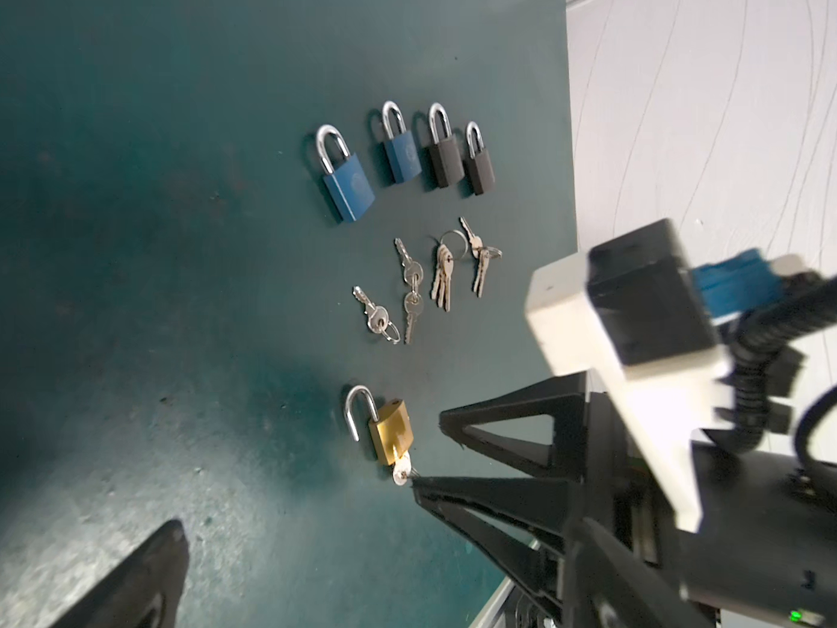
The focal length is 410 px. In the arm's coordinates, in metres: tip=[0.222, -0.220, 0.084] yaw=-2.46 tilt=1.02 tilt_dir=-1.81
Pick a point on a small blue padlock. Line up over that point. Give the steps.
Small blue padlock: at (401, 144)
Spot straight below the gripper: (191, 482)
Offset right in the picture ≈ 0.114 m
Offset up in the picture ≈ 0.155 m
Picture right, in the arm's axes = (cos(yaw), sin(yaw)) = (cos(-2.46), sin(-2.46)) = (-0.777, -0.630)
Picture up, in the arm's axes = (-sin(yaw), cos(yaw)) = (0.630, -0.777)
Move = offset right · picture right + offset up · picture up = 0.114 · (-0.777, -0.630) + 0.155 · (0.630, -0.777) = (0.009, -0.192) m
New position = tip + move = (0.222, -0.220) + (0.009, -0.192) = (0.231, -0.412) m
Length of the move = √(0.009² + (-0.192)²) = 0.192 m
Lined up already (within 0.02 m)? 0.192 ≥ 0.02, so no
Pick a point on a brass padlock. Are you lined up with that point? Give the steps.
Brass padlock: at (392, 436)
Spot straight below the gripper: (191, 482)
Offset right in the picture ≈ 0.107 m
Offset up in the picture ≈ -0.001 m
Picture right, in the arm's axes = (cos(yaw), sin(yaw)) = (cos(-2.46), sin(-2.46)) = (-0.777, -0.630)
Picture up, in the arm's axes = (-sin(yaw), cos(yaw)) = (0.630, -0.777)
Move = offset right · picture right + offset up · picture up = 0.107 · (-0.777, -0.630) + (-0.001) · (0.630, -0.777) = (-0.084, -0.067) m
New position = tip + move = (0.222, -0.220) + (-0.084, -0.067) = (0.138, -0.287) m
Length of the move = √((-0.084)² + (-0.067)²) = 0.107 m
Lined up (within 0.02 m)? 0.107 ≥ 0.02, so no
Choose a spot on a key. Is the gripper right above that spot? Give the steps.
Key: at (412, 303)
Spot straight below the gripper: (191, 482)
Offset right in the picture ≈ 0.140 m
Offset up in the picture ≈ 0.071 m
Picture right, in the arm's axes = (cos(yaw), sin(yaw)) = (cos(-2.46), sin(-2.46)) = (-0.777, -0.630)
Picture up, in the arm's axes = (-sin(yaw), cos(yaw)) = (0.630, -0.777)
Move = offset right · picture right + offset up · picture up = 0.140 · (-0.777, -0.630) + 0.071 · (0.630, -0.777) = (-0.064, -0.143) m
New position = tip + move = (0.222, -0.220) + (-0.064, -0.143) = (0.158, -0.363) m
Length of the move = √((-0.064)² + (-0.143)²) = 0.157 m
Lined up (within 0.02 m)? 0.157 ≥ 0.02, so no
